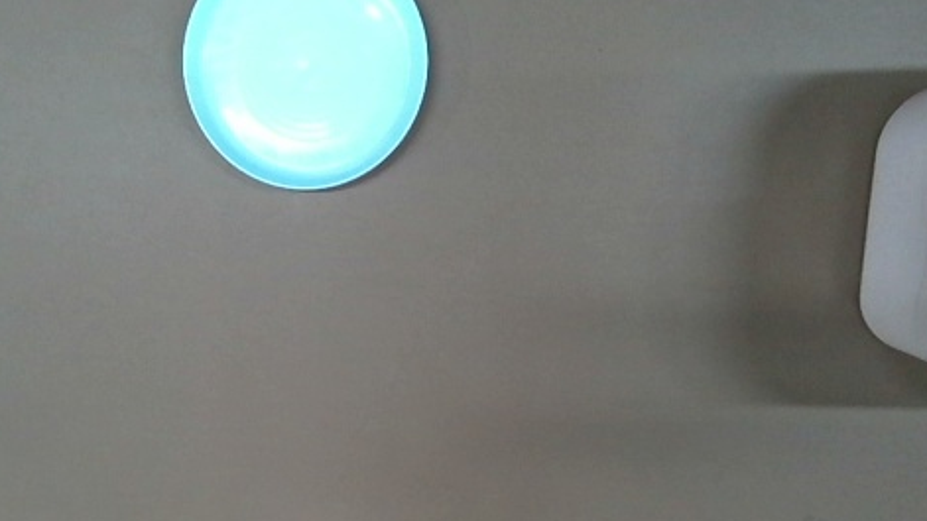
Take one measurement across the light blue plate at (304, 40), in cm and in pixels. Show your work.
Actual span ≈ 18.4 cm
Opposite edges: (184, 61), (426, 61)
Apparent span = 426 - 184 = 242 px
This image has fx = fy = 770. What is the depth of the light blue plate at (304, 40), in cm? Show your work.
Depth = focal length * actual span / apparent span = 770 * 18.4 / 242 = 58.5 cm
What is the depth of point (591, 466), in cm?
63.5
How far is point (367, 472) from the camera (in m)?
0.65
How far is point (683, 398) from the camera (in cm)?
62.0
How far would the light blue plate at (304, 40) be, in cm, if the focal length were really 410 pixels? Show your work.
Depth = focal length * actual span / apparent span = 410 * 18.4 / 242 = 31.2 cm
